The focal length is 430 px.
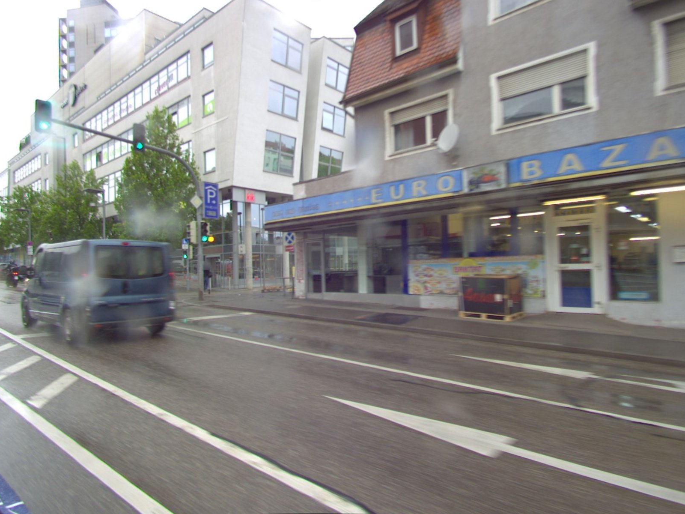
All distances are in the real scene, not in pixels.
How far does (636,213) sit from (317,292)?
10417 millimetres

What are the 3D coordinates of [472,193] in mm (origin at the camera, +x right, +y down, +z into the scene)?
(2945, -1399, 9887)

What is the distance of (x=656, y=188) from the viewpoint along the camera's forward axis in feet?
28.0

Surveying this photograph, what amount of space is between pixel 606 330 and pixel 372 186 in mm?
6311

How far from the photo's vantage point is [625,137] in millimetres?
8097

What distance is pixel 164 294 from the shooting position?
7.47m

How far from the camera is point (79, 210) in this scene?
38.8m

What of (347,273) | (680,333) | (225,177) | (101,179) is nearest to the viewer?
(680,333)

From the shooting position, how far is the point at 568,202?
10.1 meters

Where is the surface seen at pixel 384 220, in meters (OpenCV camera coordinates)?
(1.27, -1.07, 13.13)

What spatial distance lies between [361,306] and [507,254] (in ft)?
14.6

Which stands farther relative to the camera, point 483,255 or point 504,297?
point 483,255

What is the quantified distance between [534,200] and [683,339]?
149 inches

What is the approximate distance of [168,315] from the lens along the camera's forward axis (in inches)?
297

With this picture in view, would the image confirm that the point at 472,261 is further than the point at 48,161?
No

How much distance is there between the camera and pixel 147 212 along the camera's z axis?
25923mm

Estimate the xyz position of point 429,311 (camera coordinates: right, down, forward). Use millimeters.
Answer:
(2340, 1437, 11732)

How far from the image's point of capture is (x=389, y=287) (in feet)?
52.8

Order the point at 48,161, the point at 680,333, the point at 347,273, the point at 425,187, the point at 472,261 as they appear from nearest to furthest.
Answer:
the point at 680,333, the point at 425,187, the point at 472,261, the point at 347,273, the point at 48,161

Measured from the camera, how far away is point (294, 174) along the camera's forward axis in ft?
111

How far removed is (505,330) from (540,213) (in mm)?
3047

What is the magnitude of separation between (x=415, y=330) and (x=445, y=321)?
3.37 feet

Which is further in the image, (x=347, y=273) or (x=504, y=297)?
(x=347, y=273)
